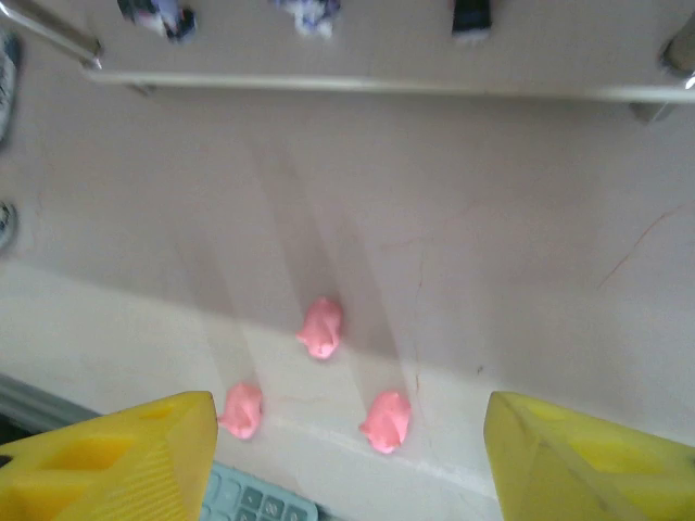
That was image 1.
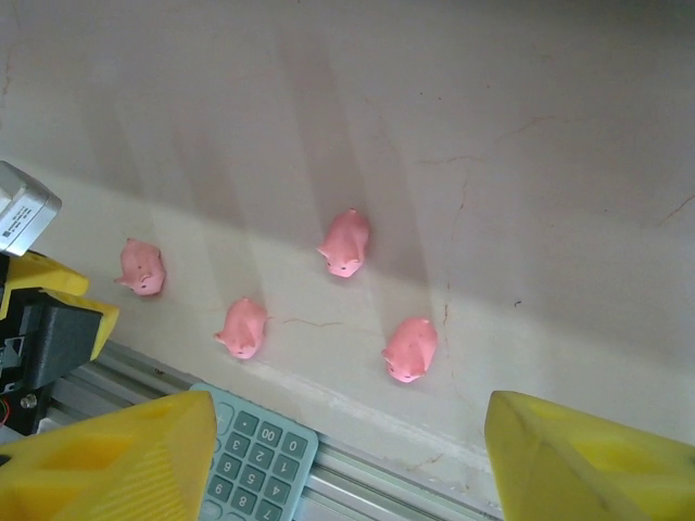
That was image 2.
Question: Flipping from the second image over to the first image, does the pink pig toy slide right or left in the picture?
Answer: Left.

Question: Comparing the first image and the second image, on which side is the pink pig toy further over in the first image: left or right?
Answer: Left.

